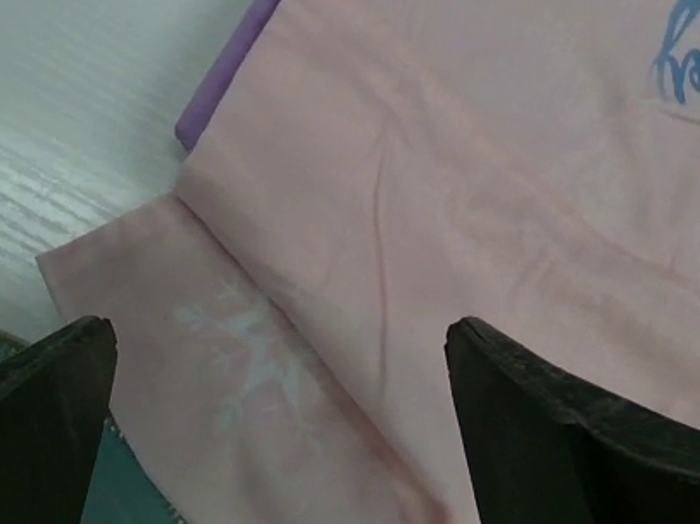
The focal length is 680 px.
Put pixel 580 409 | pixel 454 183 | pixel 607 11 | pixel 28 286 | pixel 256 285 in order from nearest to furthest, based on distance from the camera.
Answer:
1. pixel 580 409
2. pixel 28 286
3. pixel 256 285
4. pixel 454 183
5. pixel 607 11

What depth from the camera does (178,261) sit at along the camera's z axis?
0.21 metres

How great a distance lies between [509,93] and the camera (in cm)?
25.5

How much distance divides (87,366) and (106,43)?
0.394 ft

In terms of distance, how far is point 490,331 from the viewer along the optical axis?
0.448 ft

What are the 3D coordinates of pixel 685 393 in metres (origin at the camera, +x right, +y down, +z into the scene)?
(0.131, 0.052, 0.272)

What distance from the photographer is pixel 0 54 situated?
7.76 inches

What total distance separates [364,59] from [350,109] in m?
0.02

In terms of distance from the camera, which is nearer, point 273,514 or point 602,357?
point 273,514

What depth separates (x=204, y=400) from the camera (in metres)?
0.21

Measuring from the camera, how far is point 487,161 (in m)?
0.25

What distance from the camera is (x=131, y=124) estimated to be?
208mm

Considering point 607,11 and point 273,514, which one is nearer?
point 273,514

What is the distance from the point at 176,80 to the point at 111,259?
0.06m

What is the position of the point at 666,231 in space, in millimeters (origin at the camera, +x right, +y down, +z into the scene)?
(125, -12, 274)

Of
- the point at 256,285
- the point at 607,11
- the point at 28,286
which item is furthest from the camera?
the point at 607,11

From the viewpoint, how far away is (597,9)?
0.27m

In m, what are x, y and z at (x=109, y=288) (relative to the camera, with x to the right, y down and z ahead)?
(-0.073, 0.008, 0.202)

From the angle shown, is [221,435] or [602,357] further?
[602,357]

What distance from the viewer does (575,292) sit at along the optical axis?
25.8 centimetres

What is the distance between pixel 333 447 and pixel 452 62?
0.14 metres

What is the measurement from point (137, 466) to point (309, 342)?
0.212ft
